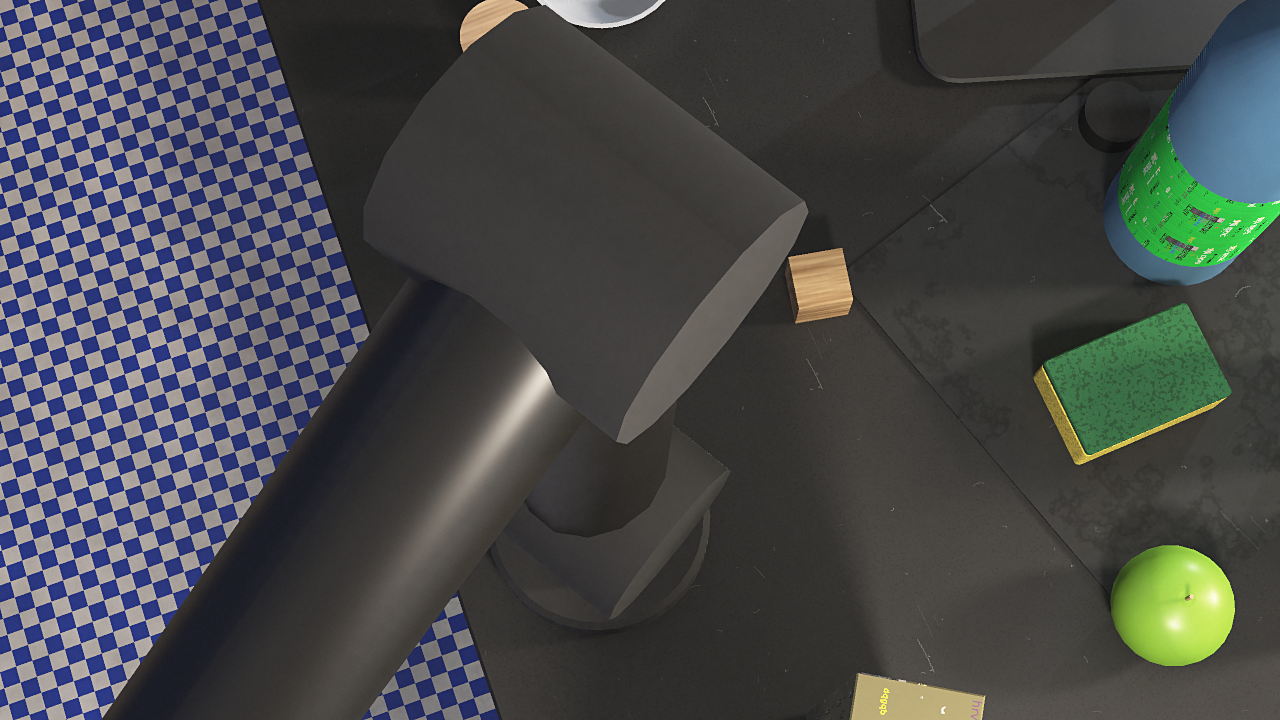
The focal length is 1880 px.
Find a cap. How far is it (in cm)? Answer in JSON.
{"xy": [1113, 117], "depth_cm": 116.1}
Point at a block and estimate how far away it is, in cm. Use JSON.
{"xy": [818, 285], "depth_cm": 112.5}
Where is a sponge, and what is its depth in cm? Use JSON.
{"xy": [1131, 383], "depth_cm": 110.3}
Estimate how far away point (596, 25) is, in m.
1.176
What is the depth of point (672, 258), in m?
0.565
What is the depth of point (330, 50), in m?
1.202
